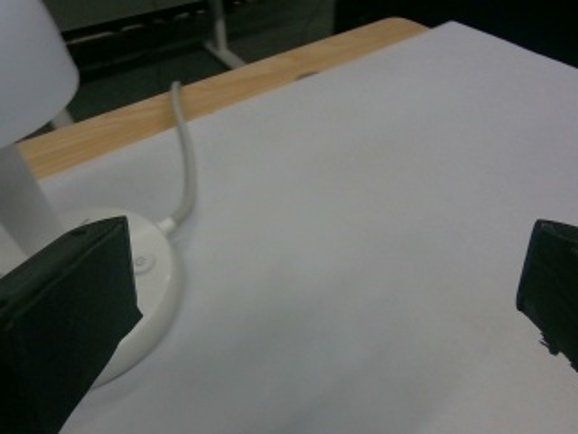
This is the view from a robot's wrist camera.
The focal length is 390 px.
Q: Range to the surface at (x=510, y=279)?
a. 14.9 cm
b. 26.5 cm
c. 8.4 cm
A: b.
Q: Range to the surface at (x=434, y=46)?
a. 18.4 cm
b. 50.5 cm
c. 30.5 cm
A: b.
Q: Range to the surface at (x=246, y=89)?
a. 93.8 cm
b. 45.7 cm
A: b.
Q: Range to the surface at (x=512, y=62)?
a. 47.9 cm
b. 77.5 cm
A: a.
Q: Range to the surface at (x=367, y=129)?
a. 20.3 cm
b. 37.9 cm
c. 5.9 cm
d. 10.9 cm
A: b.
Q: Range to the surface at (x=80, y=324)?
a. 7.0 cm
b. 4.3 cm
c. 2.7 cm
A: a.
